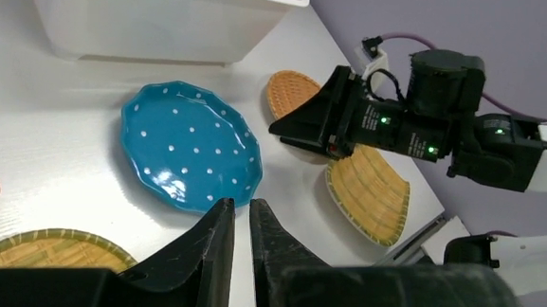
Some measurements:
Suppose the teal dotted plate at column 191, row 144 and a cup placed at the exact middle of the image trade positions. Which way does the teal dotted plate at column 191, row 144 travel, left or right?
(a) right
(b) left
(a) right

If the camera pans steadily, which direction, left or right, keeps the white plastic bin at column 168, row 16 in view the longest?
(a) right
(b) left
(b) left

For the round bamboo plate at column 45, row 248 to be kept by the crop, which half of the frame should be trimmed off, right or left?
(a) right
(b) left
(a) right

